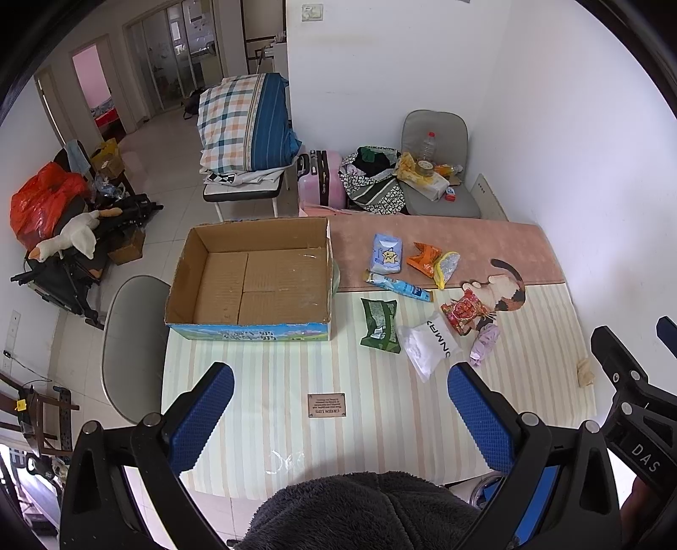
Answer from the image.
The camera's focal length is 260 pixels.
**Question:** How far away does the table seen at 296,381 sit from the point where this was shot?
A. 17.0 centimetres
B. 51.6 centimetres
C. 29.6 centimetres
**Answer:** B.

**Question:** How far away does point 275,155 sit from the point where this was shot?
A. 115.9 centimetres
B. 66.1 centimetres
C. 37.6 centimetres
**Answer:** A.

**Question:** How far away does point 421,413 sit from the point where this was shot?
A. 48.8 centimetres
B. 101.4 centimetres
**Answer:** A.

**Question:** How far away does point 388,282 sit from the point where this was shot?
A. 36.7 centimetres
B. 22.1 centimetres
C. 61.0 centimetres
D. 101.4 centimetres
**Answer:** C.

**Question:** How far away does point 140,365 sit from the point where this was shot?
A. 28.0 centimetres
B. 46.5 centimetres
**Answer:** B.

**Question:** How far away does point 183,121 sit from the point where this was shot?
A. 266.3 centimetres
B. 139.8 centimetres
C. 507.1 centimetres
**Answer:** A.

